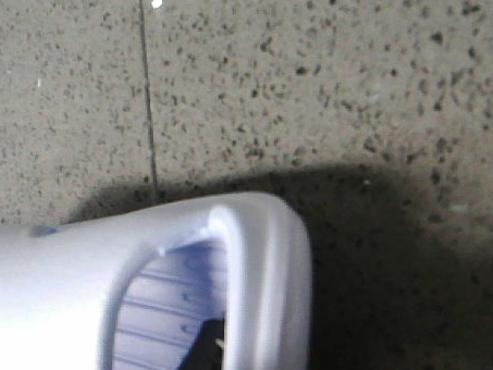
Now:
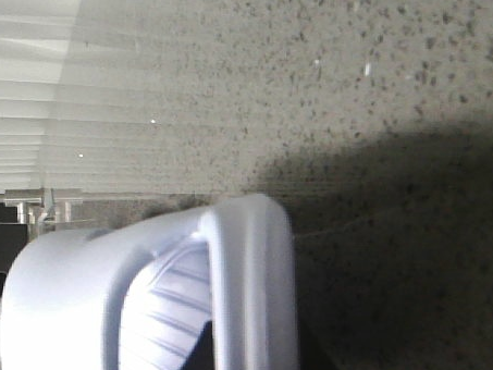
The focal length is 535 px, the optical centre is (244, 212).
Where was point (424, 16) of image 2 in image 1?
[68, 54]
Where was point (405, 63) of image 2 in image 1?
[59, 83]
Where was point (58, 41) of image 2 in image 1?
out of view
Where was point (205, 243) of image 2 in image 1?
moved
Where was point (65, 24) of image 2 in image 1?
out of view
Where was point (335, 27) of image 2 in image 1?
[20, 49]
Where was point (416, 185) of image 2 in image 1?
[63, 165]
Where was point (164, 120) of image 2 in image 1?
out of view
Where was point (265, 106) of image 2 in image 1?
out of view
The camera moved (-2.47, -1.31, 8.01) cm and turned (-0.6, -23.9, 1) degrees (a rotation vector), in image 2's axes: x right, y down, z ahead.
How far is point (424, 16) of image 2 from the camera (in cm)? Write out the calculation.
Same point in image 1: (68, 54)
Lens distortion: small
Without the rotation = (68, 54) rotated by (0.6, 23.9, -1) degrees = (294, 56)
Shift in x = 294 - 424 = -130 px
Pixels from centre = 294 - 244 = 50 px
Depth = (focal length * move right - pixels from centre * move ahead) / shift = (535 * (-2.47) - 50 * 8.01) / (-130) = (-1321.45 - 400.5) / (-130) = -1721.95 / (-130) = 13.2 cm
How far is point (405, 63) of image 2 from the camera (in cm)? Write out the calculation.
Same point in image 1: (59, 83)
Lens distortion: small
Without the rotation = (59, 83) rotated by (0.6, 23.9, -1) degrees = (287, 85)
Shift in x = 287 - 405 = -118 px
Pixels from centre = 287 - 244 = 43 px
Depth = (focal length * move right - pixels from centre * move ahead) / shift = (535 * (-2.47) - 43 * 8.01) / (-118) = (-1321.45 - 344.43) / (-118) = -1665.88 / (-118) = 14.1 cm
